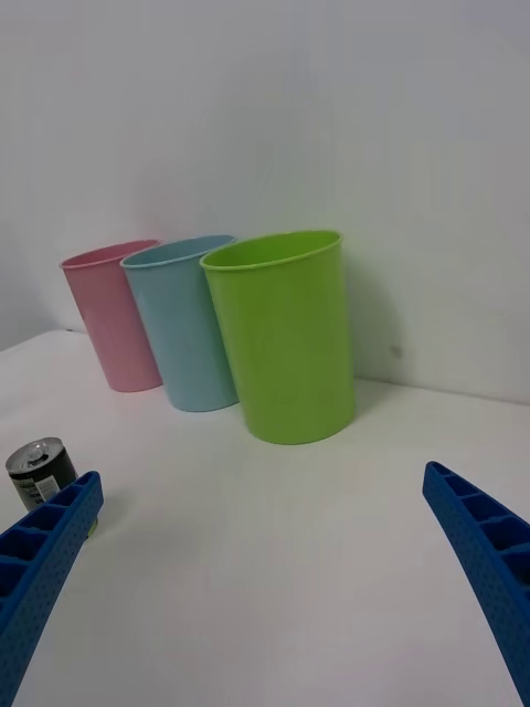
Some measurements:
- When you look at this picture and think about how far things are from the camera, which would you say is nearer, the spot at pixel <44, 656> or the spot at pixel <75, 208>?
A: the spot at pixel <44, 656> B: the spot at pixel <75, 208>
- A
- For the log: distance between the spot at pixel <22, 33> and the spot at pixel <167, 105>?
A: 91 millimeters B: 46 millimeters C: 354 millimeters D: 179 millimeters
- C
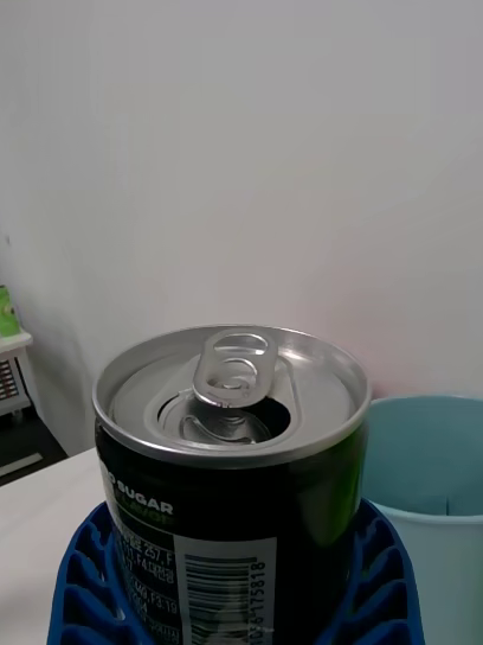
- When you look at this picture and think about how far things are from the camera, which would you say is nearer, the spot at pixel <314, 203> or the spot at pixel <0, 319>?
A: the spot at pixel <314, 203> B: the spot at pixel <0, 319>
- A
- For the log: distance between the spot at pixel <116, 269> and the spot at pixel <386, 264>?
A: 362 millimeters B: 729 millimeters C: 180 millimeters D: 1467 millimeters
- B
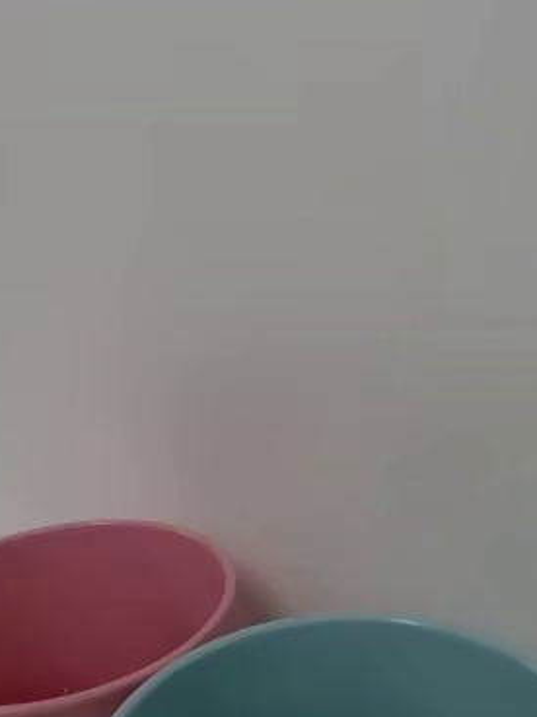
- When you look at this picture and think about how far things are from the camera, which would you say is nearer, the spot at pixel <380, 14> or the spot at pixel <265, 389>?
A: the spot at pixel <265, 389> B: the spot at pixel <380, 14>
- B
- For the log: distance between the spot at pixel <265, 389> and the spot at pixel <397, 605>?
A: 73 millimeters B: 112 millimeters
- B
